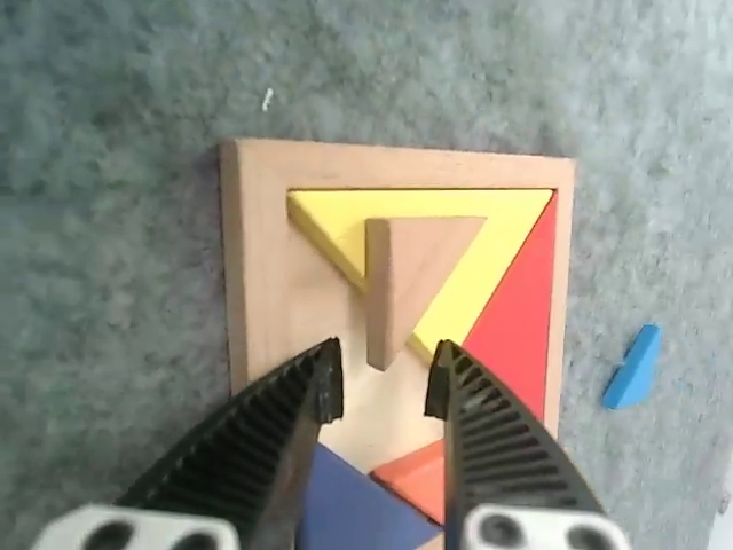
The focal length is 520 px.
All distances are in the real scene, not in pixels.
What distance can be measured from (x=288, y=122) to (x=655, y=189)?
0.208 metres

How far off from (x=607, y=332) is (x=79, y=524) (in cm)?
23.2

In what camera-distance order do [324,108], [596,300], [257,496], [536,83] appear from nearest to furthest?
1. [257,496]
2. [324,108]
3. [536,83]
4. [596,300]

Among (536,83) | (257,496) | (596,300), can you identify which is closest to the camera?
(257,496)

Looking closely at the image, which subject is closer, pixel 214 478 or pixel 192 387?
pixel 214 478

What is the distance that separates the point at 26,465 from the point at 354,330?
0.249 ft

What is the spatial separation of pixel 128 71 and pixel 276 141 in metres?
0.030

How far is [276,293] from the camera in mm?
116

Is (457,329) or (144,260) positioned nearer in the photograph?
(144,260)

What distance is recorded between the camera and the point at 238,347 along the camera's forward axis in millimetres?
115

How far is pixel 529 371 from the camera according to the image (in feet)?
0.603

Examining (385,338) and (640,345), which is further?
(640,345)

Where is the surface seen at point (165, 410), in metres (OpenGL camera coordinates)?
(-0.041, -0.029, -0.110)

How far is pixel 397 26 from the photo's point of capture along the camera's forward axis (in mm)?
141

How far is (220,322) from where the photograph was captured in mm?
117

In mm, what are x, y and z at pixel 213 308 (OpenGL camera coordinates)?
(-33, -8, -115)

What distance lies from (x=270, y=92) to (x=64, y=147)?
1.75 inches

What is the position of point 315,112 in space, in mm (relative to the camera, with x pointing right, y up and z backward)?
(-11, 38, -126)

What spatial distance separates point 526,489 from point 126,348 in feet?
0.255

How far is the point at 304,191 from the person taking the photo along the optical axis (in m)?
0.115

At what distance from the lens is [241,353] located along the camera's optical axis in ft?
0.374

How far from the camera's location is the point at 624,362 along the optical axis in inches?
10.04

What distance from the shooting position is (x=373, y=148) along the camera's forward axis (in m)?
0.128
